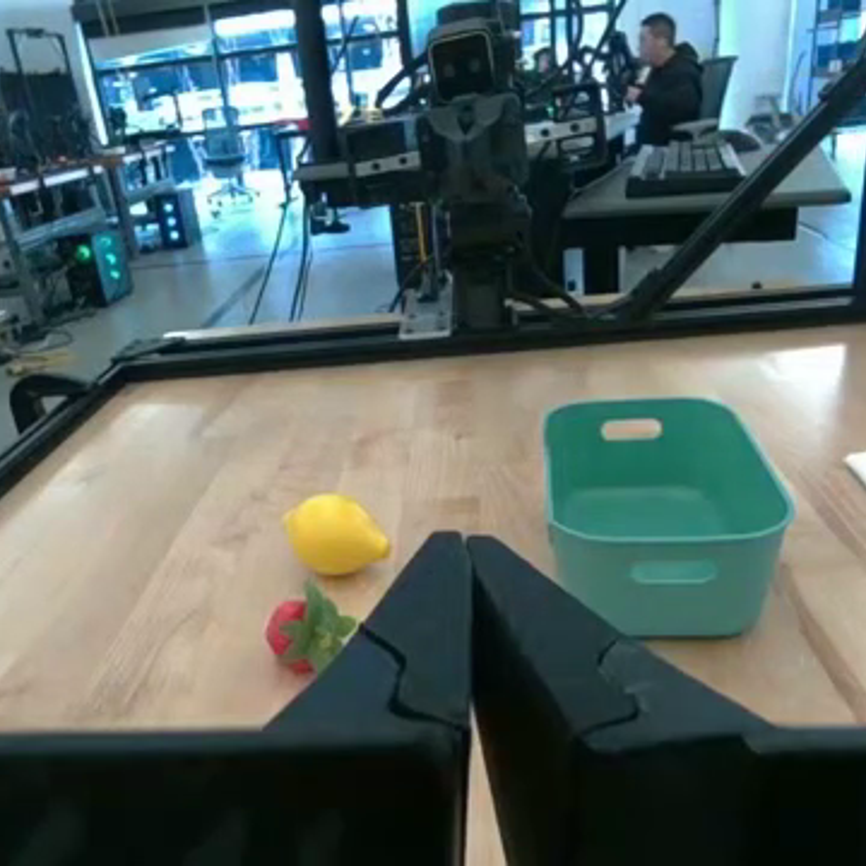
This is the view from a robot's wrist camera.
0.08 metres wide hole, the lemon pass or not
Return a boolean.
true
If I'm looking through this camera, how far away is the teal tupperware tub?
About 0.450 metres from the camera.
